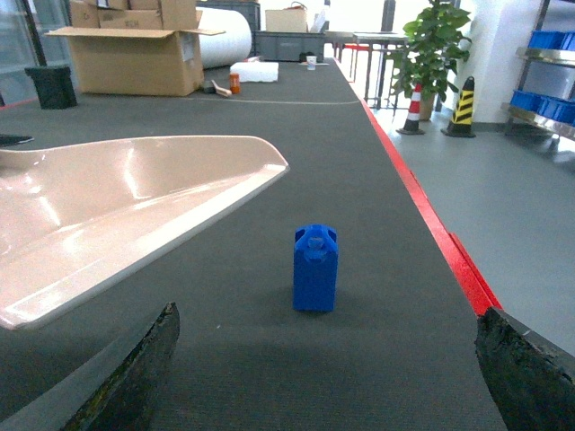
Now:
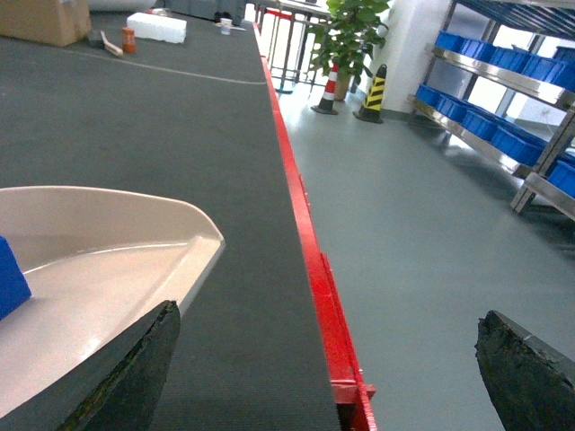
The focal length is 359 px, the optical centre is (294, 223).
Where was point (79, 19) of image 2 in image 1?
[195, 73]
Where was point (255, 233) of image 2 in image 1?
[379, 218]
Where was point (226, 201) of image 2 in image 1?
[346, 195]
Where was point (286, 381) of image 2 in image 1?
[440, 334]
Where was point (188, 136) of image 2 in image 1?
[299, 149]
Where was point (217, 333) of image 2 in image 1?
[364, 294]
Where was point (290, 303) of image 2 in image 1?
[428, 271]
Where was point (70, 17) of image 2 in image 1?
[189, 71]
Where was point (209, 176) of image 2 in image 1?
[325, 177]
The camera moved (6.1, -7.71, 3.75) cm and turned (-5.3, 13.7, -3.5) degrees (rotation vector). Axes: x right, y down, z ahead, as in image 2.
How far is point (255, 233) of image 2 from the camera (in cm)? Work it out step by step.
In image 1: (379, 218)
Lens distortion: small
Without the rotation = (379, 218) rotated by (5.3, -13.7, 3.5) degrees = (293, 188)
Parallax in y = 188 − 233 = -45 px
Pixels from centre = 188 − 223 = -35 px
Depth = (focal length × move down − pixels from centre × move ahead) ÷ parallax = (359 × (-7.71) − (-35) × 3.75) ÷ (-45) = (-2767.89 − (-131.25)) ÷ (-45) = -2636.64 ÷ (-45) = 58.6 cm
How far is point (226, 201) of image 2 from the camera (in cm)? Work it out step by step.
In image 1: (346, 195)
Lens distortion: small
Without the rotation = (346, 195) rotated by (5.3, -13.7, 3.5) degrees = (262, 162)
Parallax in y = 162 − 201 = -39 px
Pixels from centre = 162 − 223 = -61 px
Depth = (focal length × move down − pixels from centre × move ahead) ÷ parallax = (359 × (-7.71) − (-61) × 3.75) ÷ (-39) = (-2767.89 − (-228.75)) ÷ (-39) = -2539.14 ÷ (-39) = 65.1 cm
